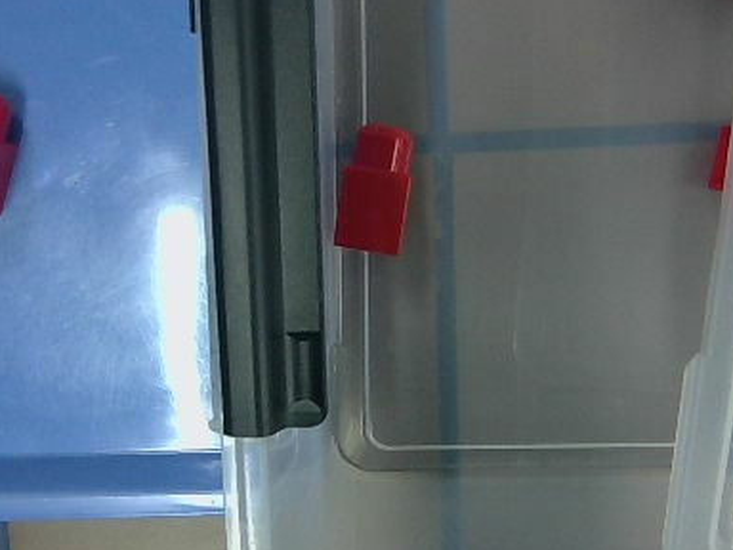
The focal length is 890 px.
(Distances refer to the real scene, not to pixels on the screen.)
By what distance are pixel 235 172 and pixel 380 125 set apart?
0.595 ft

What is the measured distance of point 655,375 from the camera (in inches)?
17.55

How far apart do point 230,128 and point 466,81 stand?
19.6 centimetres

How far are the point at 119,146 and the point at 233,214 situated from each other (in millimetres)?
205

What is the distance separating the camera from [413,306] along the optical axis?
442 mm

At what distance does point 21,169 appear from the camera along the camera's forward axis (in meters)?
0.45

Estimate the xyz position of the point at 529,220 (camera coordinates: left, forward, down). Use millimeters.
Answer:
(-80, 436, -26)

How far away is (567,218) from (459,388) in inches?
3.94

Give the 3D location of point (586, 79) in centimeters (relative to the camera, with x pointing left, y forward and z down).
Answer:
(-10.4, 42.6, -9.3)

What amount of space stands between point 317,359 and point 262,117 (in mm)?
75

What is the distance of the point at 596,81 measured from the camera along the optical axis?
16.76 inches

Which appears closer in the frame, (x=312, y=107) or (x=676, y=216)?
(x=312, y=107)

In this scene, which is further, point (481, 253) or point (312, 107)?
point (481, 253)

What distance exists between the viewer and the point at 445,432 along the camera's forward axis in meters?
0.45

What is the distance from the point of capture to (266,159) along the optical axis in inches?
10.25

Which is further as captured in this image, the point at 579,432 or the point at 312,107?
the point at 579,432

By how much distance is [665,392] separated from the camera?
0.45 meters

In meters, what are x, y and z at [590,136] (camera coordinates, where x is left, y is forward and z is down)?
(-0.108, 0.430, -0.066)

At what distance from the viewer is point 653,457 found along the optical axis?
17.70 inches

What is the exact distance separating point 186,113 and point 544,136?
17.4 cm

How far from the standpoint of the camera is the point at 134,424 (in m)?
0.46
